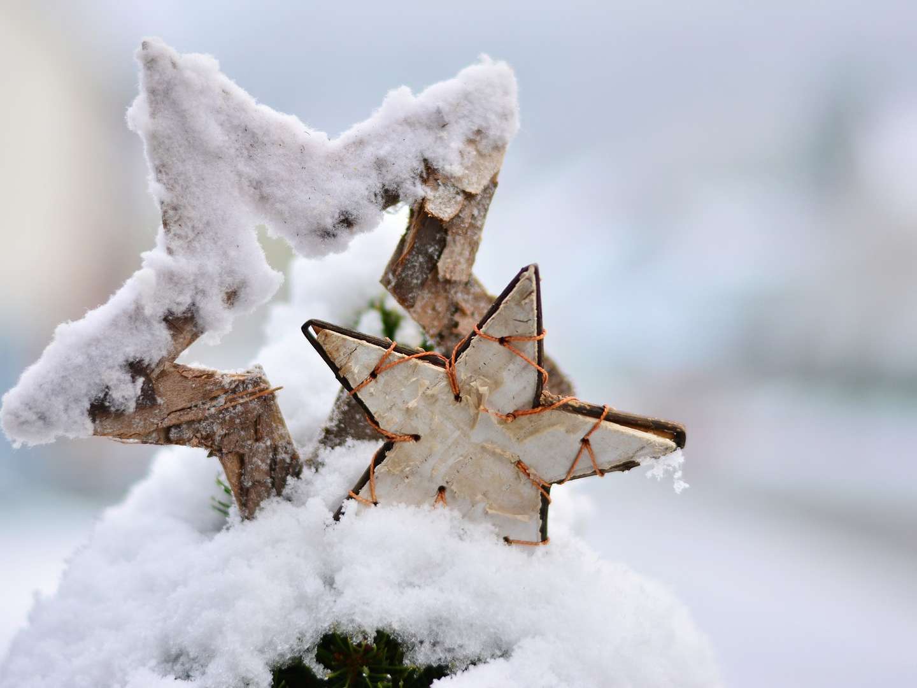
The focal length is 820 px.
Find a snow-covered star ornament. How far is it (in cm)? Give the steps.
Location: (481, 419)
Opposite edges: (302, 331), (679, 447)
Apparent size = sqrt((679 - 302)^2 + (447 - 331)^2) = 394 px
True size: about 9.5 cm
Depth = focal length * true size / apparent size = 820 * 9.5 / 394 = 19.8 cm
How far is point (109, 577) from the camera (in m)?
0.212
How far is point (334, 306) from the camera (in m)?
0.291
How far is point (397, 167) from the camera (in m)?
0.199
